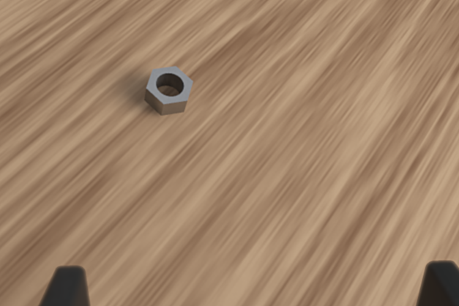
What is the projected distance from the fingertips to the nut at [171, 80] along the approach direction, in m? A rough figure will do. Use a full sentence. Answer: Measured along the approach axis, the fingertips are short of the nut at [171, 80] by 0.12 m.
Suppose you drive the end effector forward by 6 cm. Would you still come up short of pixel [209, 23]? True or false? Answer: true
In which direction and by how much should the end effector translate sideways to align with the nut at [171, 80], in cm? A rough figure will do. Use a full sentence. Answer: The sideways correction needed to align the end effector with the nut at [171, 80] is 2 cm left.
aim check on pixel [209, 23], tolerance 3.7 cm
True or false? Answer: true
